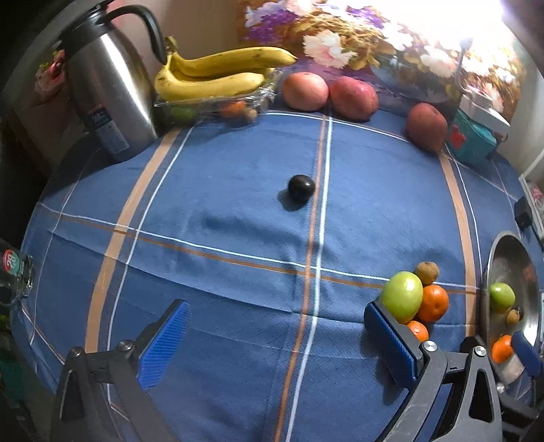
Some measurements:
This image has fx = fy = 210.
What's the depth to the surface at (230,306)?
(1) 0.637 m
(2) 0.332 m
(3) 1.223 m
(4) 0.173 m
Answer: 4
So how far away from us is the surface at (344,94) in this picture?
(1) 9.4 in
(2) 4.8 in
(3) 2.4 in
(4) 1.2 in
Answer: 1
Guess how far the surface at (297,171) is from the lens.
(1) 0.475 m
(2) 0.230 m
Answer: 2
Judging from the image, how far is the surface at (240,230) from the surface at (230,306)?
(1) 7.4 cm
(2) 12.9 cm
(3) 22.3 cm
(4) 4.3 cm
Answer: 1
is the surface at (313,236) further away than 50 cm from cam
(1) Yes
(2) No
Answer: 2
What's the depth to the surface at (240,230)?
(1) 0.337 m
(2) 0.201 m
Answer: 2
